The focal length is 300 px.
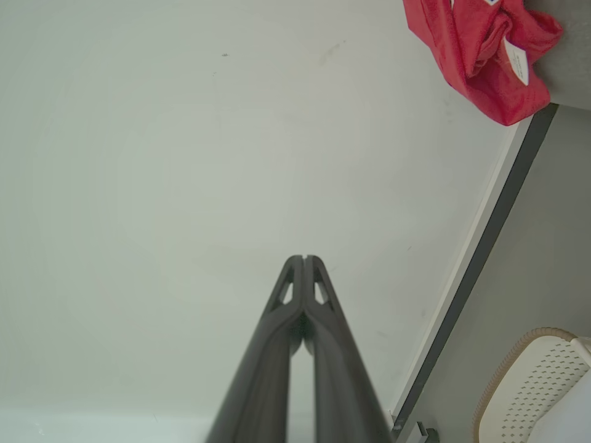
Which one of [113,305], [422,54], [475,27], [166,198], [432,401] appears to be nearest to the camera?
[475,27]

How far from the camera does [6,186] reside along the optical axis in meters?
0.59

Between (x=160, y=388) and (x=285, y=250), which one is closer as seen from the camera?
(x=285, y=250)

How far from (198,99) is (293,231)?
29.6 cm

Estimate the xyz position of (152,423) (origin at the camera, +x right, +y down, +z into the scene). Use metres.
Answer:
(-0.465, 0.656, 0.932)

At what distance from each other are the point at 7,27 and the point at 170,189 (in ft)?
1.11

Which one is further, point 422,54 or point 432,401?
point 432,401

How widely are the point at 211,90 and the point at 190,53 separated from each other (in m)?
0.06

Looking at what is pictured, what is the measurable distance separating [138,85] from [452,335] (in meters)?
0.91

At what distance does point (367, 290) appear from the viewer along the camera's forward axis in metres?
0.70

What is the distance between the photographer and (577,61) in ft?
0.66

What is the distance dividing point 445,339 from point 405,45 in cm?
70.0

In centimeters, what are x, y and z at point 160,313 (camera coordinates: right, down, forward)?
(-33.2, 22.6, 73.3)

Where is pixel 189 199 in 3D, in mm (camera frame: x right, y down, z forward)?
(-208, -42, 606)

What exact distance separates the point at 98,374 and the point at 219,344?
0.37 metres

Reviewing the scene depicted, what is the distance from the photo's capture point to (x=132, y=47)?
49.6 centimetres

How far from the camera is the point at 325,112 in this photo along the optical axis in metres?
0.54

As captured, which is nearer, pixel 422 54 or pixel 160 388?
pixel 422 54

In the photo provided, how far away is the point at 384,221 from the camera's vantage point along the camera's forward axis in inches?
24.70

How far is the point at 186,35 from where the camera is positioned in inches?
19.28

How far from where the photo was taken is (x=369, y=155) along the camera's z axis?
0.57 m

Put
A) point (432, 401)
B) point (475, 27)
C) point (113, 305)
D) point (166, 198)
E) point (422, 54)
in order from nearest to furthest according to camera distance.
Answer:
point (475, 27) → point (422, 54) → point (166, 198) → point (113, 305) → point (432, 401)

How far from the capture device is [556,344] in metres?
0.36
